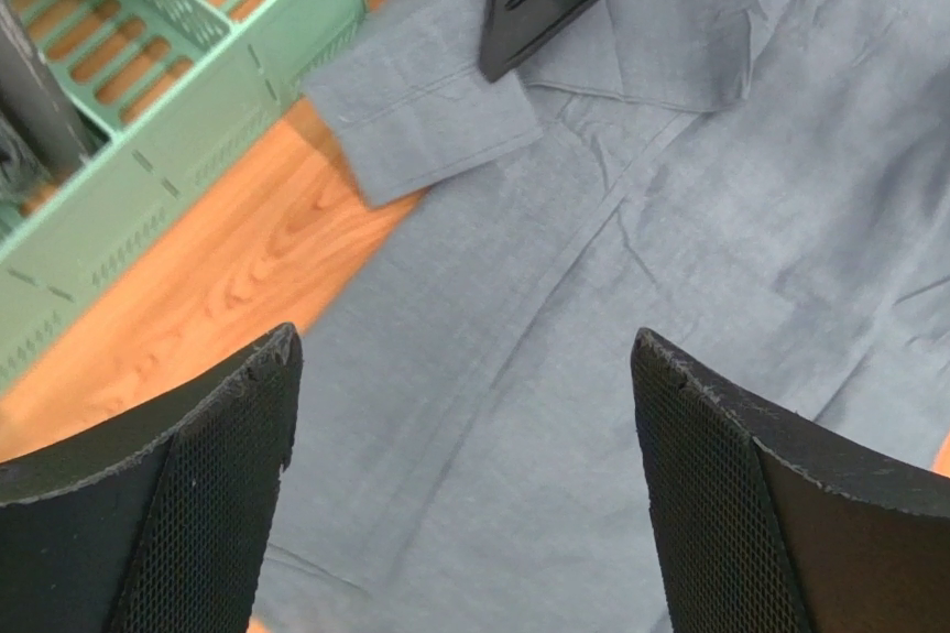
[request] Which side edge of the image, right or left, would the grey cloth located at (812, 170) reach if pushed sideways along the longest route out?
[reply] left
[request] After a pan to centre the grey cloth located at (812, 170) that goes twice as far as needed, on which side of centre does the grey cloth located at (812, 170) end up, right or left?
[reply] left
